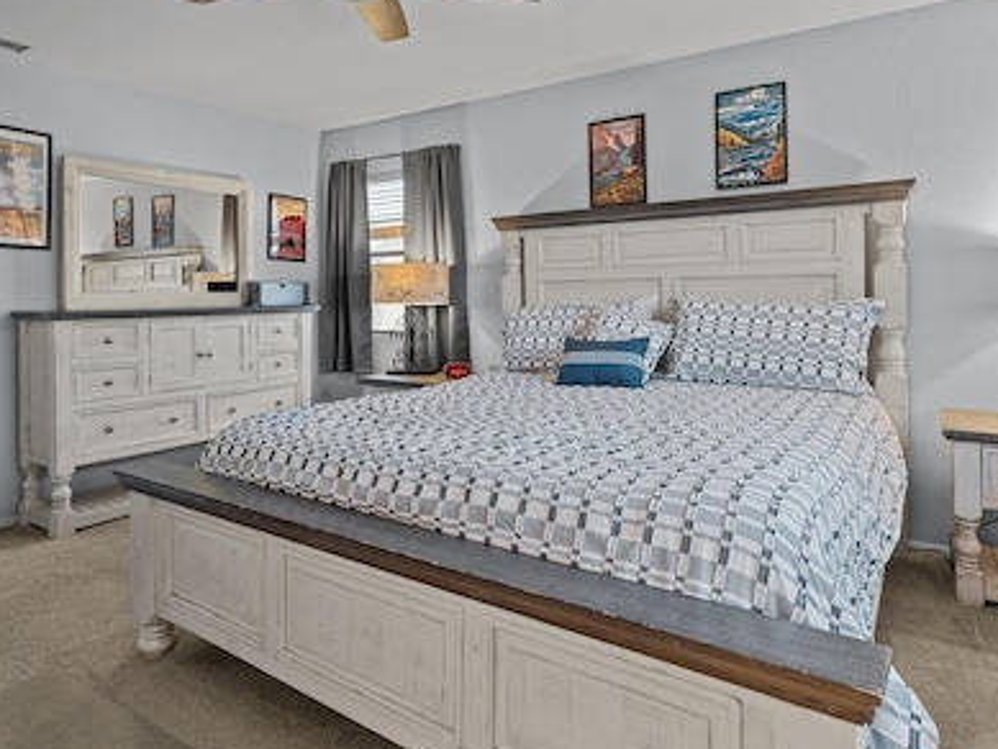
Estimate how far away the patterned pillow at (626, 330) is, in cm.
331.6
